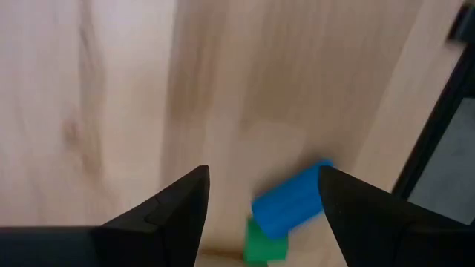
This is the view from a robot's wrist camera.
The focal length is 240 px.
On the horizontal axis of the image, the blue cylinder is positioned relative to the gripper on the right.
Given the location of the green block @ (264,249), the move that brings the blue cylinder @ (289,204) there in camera terms is 1 centimeter to the left, 4 centimeters down and 2 centimeters forward.
